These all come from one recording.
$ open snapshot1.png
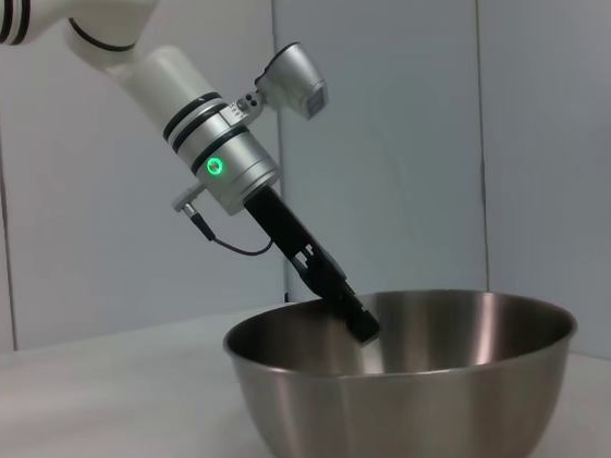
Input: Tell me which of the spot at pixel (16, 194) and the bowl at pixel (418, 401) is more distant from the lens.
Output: The spot at pixel (16, 194).
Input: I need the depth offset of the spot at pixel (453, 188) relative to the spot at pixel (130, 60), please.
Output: Roughly 26 cm.
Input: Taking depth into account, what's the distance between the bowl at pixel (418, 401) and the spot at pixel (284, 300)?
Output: Roughly 72 cm.
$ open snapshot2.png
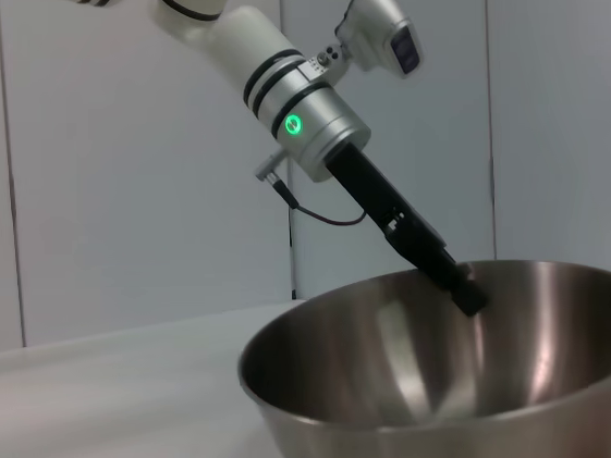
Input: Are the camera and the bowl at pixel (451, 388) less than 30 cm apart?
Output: No.
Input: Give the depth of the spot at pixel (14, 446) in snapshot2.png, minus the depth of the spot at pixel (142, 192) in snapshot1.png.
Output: -40 cm.
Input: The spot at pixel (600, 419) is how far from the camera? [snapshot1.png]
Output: Roughly 48 cm.
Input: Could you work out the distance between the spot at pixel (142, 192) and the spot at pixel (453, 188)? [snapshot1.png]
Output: Roughly 41 cm.
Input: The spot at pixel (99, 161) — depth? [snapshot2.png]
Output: Roughly 86 cm.
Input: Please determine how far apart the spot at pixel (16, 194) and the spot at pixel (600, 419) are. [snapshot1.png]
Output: Roughly 67 cm.
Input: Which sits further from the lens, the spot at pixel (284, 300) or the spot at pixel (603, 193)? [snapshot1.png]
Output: The spot at pixel (284, 300).
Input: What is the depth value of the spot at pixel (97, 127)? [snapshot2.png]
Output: Roughly 86 cm.
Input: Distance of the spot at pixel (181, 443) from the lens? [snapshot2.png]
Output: Roughly 48 cm.
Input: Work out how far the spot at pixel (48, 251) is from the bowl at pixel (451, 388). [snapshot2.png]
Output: Roughly 57 cm.
